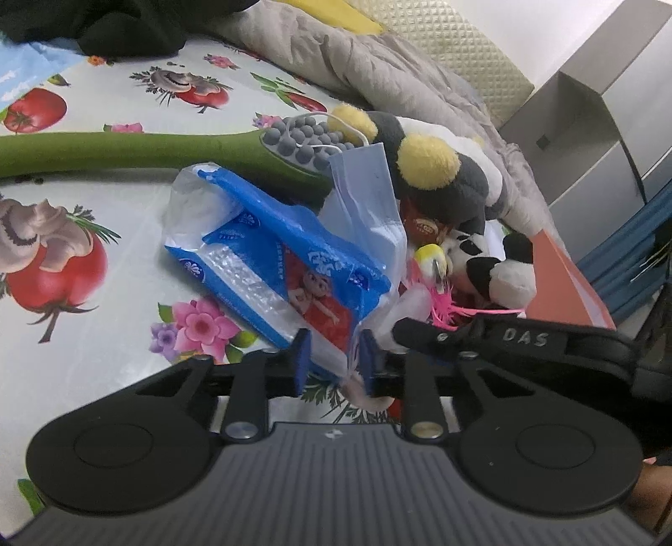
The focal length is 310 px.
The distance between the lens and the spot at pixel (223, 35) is 42.9 cm.
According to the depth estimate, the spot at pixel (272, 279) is 17.9 cm from the camera.
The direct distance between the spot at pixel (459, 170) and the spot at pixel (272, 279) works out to 19.5 cm.
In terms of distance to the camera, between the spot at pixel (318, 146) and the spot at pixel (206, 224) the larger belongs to the spot at pixel (318, 146).
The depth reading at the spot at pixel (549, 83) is 142.7 cm.
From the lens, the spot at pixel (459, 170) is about 26.3 cm away.
